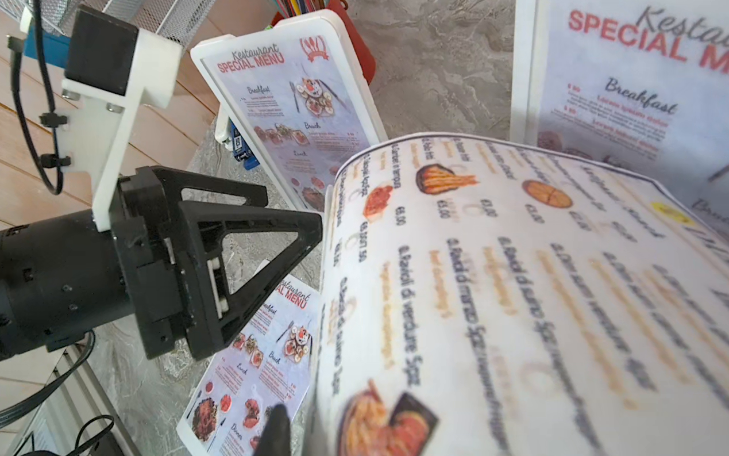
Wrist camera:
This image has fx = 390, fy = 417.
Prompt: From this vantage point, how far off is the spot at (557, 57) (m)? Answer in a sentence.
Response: The picture puts the spot at (557, 57) at a depth of 0.193 m.

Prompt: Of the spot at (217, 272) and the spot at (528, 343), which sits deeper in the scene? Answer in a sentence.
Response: Between the spot at (217, 272) and the spot at (528, 343), the more distant from the lens is the spot at (217, 272).

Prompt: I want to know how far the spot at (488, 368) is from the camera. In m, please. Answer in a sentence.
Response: Looking through the camera, the spot at (488, 368) is about 0.092 m away.

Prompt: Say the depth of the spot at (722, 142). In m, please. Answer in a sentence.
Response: Looking through the camera, the spot at (722, 142) is about 0.159 m away.

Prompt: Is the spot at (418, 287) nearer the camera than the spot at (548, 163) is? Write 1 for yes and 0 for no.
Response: 1

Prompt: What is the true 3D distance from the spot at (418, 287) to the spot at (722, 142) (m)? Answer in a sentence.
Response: Between the spot at (418, 287) and the spot at (722, 142), the distance is 0.135 m.

